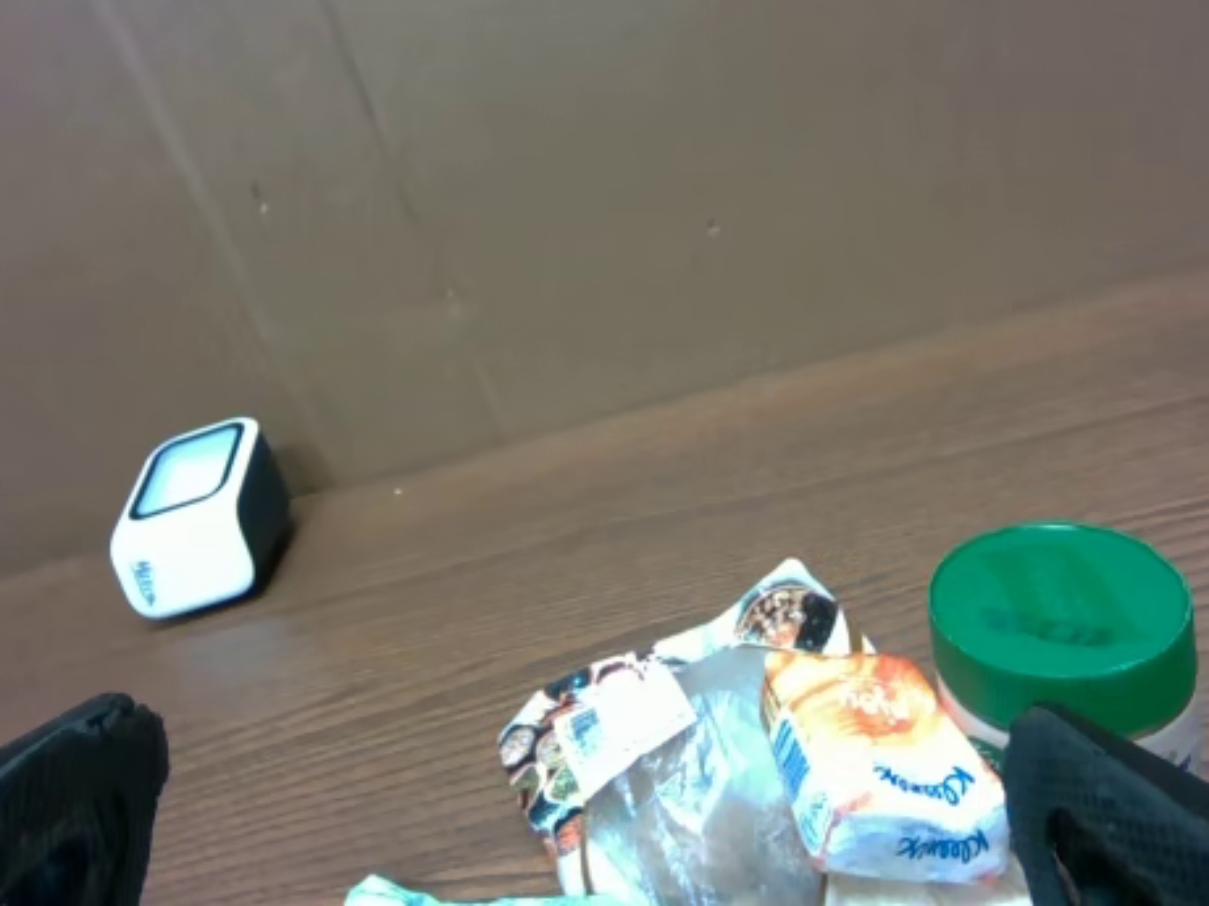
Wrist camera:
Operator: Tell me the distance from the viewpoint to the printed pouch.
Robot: 12 inches.
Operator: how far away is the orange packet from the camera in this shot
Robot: 9 inches.
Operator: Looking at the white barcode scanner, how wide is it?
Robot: 5 inches.
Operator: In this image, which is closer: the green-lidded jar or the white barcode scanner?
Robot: The green-lidded jar.
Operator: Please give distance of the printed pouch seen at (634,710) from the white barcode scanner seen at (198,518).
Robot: 14 inches.
